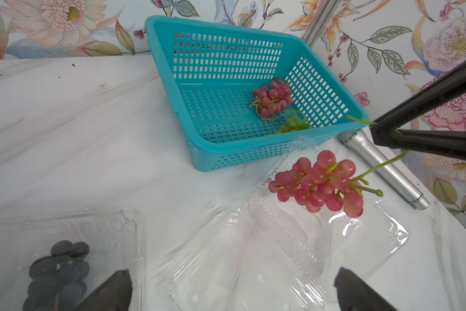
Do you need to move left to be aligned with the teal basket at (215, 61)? yes
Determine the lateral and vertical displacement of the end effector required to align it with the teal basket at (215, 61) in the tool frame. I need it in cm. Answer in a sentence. Go 3.8 cm left and 6.5 cm up.
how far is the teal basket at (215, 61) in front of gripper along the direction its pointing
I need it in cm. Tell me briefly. 40.3 cm ahead.
